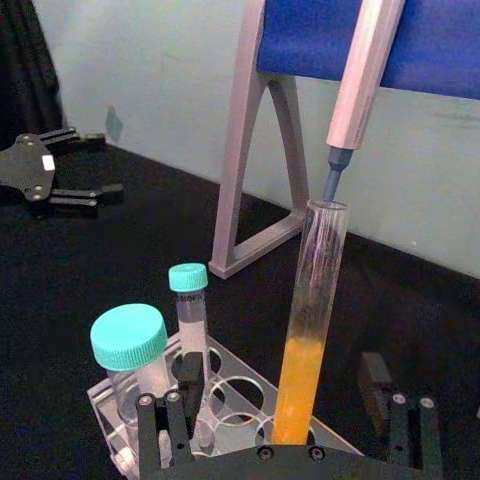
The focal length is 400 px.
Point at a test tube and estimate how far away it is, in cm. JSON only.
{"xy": [325, 217], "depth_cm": 15.8}
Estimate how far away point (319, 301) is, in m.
0.169
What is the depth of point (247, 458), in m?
0.099
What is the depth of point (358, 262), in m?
0.447
